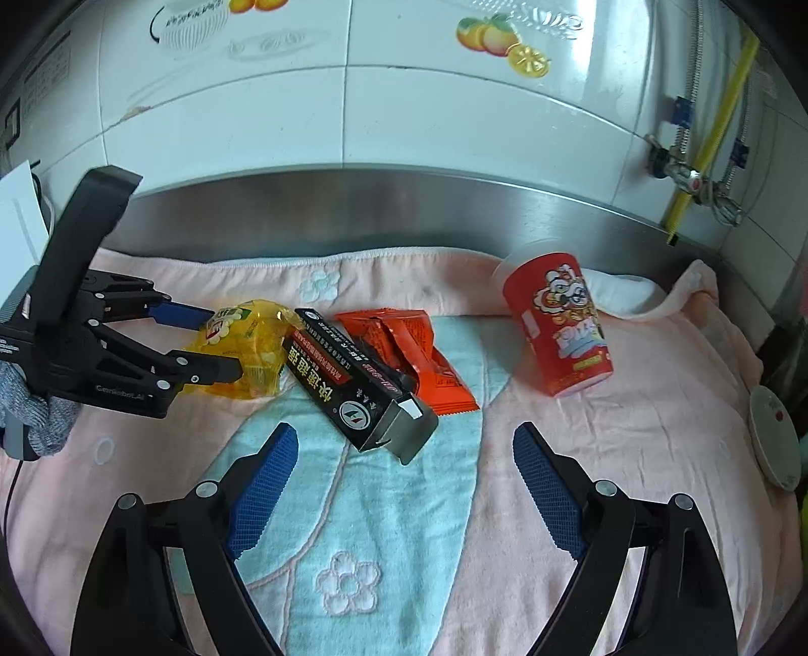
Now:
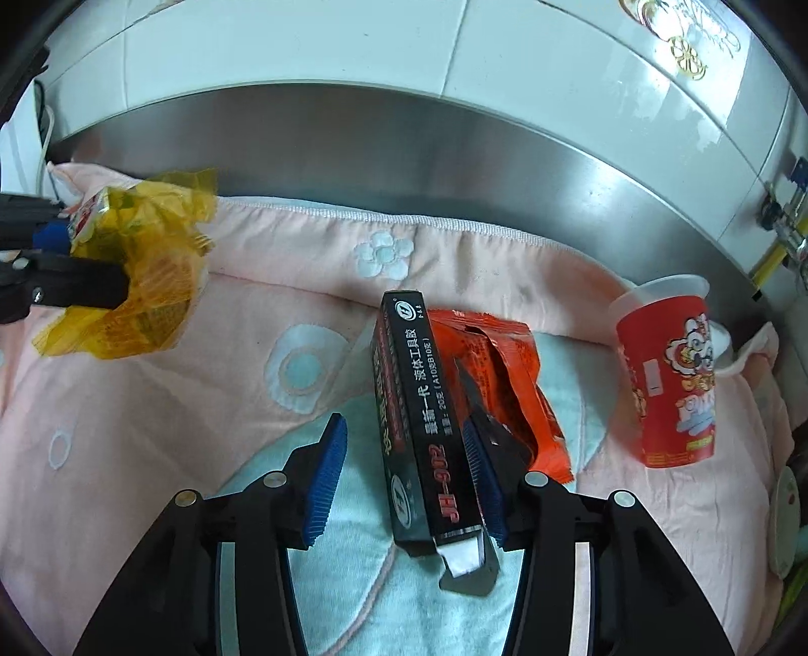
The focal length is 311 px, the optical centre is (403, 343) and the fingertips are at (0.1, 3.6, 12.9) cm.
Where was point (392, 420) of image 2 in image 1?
[329, 371]
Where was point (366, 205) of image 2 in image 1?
[308, 253]
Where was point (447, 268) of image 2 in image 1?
[364, 285]
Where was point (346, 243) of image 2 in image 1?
[294, 283]
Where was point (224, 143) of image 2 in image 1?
[199, 224]
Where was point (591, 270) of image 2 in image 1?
[480, 261]
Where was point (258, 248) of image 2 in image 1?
[235, 296]
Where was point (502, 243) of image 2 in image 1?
[404, 259]
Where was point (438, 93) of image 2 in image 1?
[340, 162]
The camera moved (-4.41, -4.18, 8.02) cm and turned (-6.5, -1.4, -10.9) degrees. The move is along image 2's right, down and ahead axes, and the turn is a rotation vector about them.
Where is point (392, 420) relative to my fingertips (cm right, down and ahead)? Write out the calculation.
Match in image 1: (329, 371)
Lens distortion: small
Corrected for the turn = (329, 371) rotated by (6.5, 1.4, 10.9) degrees = (336, 322)
Parallax in y = 322 - 420 = -98 px
Pixels from centre = 322 - 343 = -21 px
Depth = (focal length * move down - pixels from centre * move ahead) / parallax = (311 * (-4.18) - (-21) * 8.02) / (-98) = (-1299.98 - (-168.42)) / (-98) = -1131.56 / (-98) = 11.5 cm
Right of the camera = (x - centre x) * depth / focal length = (392 - 403) * 11.5 / 311 = -0.4 cm
Down from the camera = (y - centre y) * depth / focal length = (420 - 343) * 11.5 / 311 = 2.8 cm
Offset = (right, down, depth) - fingertips = (-0.4, 2.8, 11.5) - (0.1, 3.6, 12.9) = (-0.5, -0.8, -1.4) cm
Between the fingers? maybe
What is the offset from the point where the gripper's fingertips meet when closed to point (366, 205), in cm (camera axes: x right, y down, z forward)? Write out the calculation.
Match in image 1: (308, 253)
Lens distortion: too large to triangulate
Depth: about 22.4 cm
Right of the camera: about -2.9 cm
Down from the camera: about -10.7 cm
Offset = (right, down, depth) - fingertips = (-2.9, -10.7, 22.4) - (0.1, 3.6, 12.9) = (-3.0, -14.3, 9.5) cm
Between the fingers? no
